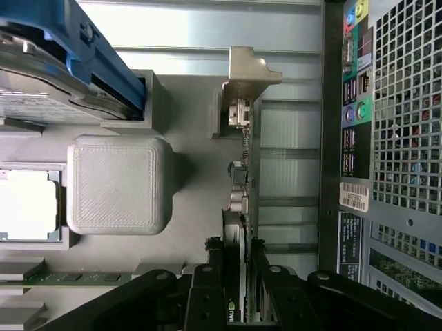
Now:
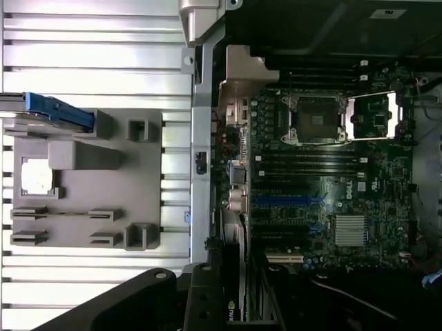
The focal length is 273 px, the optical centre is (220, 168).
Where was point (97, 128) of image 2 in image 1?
[153, 112]
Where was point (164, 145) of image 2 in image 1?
[263, 145]
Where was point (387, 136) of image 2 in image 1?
out of view
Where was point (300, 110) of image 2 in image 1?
out of view
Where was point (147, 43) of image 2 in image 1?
out of view
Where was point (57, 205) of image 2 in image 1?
[67, 258]
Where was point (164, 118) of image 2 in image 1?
[265, 97]
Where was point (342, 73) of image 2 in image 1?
out of view
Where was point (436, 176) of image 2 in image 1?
out of view
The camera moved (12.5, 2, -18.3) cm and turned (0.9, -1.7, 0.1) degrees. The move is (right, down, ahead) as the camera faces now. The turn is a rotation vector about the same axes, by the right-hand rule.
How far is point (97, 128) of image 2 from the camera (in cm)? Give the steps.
Match in image 1: (153, 112)
Lens distortion: small
With the camera's turn undone = (153, 112) rotated by (-0.9, 1.7, -0.1) degrees = (162, 117)
Disparity in x = 162 - 97 = 65 px
Pixels from centre = 162 - 220 = -58 px
Depth = (focal length × move right - pixels from centre × move ahead) / disparity = (273 × 12.5 - (-58) × (-18.3)) / 65 = (3412.5 - 1061.4) / 65 = 2351.1 / 65 = 36.2 cm
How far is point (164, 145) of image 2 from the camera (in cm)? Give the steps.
Match in image 1: (263, 145)
Lens distortion: small
With the camera's turn undone = (263, 145) rotated by (-0.9, 1.7, -0.1) degrees = (271, 149)
Disparity in x = 271 - 164 = 107 px
Pixels from centre = 271 - 220 = 51 px
Depth = (focal length × move right - pixels from centre × move ahead) / disparity = (273 × 12.5 - 51 × (-18.3)) / 107 = (3412.5 - (-933.3)) / 107 = 4345.8 / 107 = 40.6 cm
